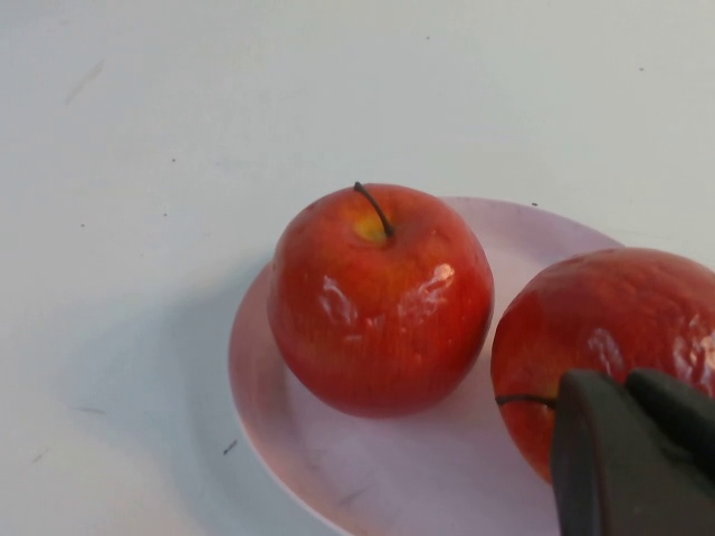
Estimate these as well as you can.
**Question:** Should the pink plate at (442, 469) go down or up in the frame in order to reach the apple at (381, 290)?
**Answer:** Up

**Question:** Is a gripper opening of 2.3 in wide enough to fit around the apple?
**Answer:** No

